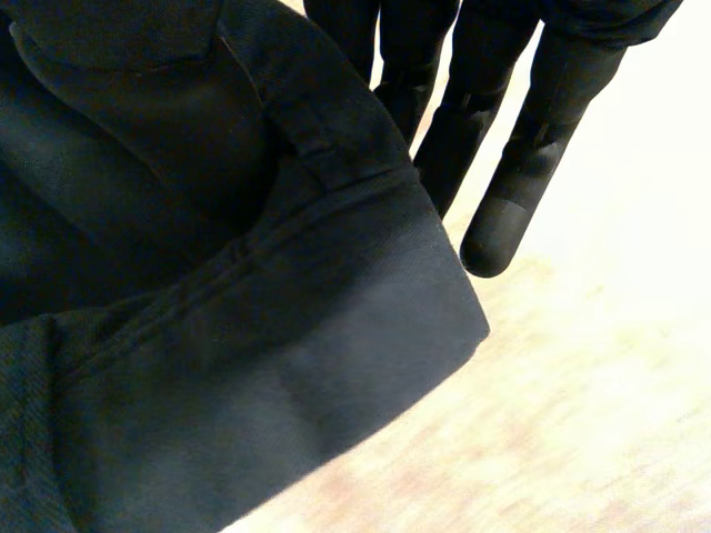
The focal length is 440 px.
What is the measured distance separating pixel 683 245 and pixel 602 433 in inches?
11.06

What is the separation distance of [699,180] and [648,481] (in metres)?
0.42

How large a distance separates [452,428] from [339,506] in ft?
0.62

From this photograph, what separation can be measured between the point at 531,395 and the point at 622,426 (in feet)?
0.40

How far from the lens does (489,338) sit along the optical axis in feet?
1.99

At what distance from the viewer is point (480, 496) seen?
57.7cm

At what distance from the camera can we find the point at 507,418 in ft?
1.93

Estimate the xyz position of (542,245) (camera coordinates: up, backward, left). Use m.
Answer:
(0.024, -0.618, -0.270)

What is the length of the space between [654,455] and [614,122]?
46.2cm

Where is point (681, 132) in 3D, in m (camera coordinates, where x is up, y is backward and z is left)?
(0.187, -0.622, -0.474)

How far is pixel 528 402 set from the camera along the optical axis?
589 millimetres

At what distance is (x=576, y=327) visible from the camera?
597mm

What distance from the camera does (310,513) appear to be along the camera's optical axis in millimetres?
595

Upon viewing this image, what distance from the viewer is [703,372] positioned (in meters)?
0.57

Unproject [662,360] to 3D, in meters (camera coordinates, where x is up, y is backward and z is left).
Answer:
(-0.131, -0.580, -0.416)

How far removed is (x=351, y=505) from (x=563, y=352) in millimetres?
356

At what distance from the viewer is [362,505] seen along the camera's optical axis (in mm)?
590

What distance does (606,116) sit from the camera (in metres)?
0.64
